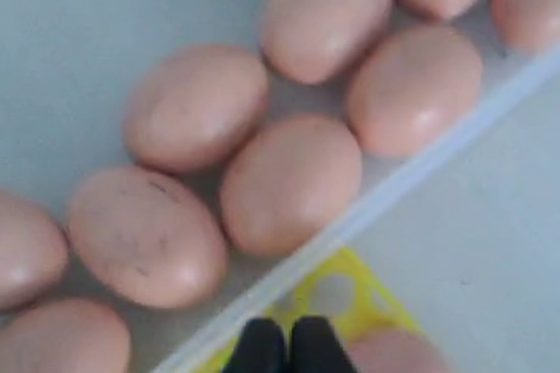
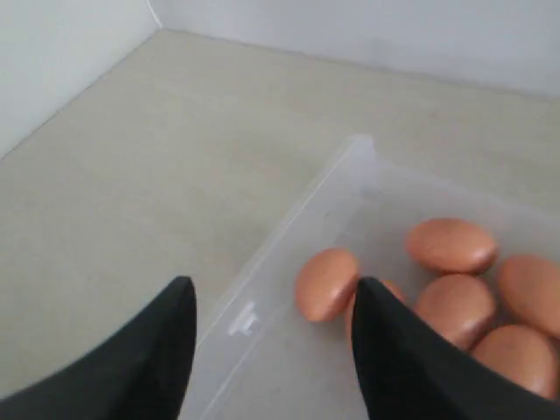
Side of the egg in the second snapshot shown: right.
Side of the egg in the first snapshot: left.
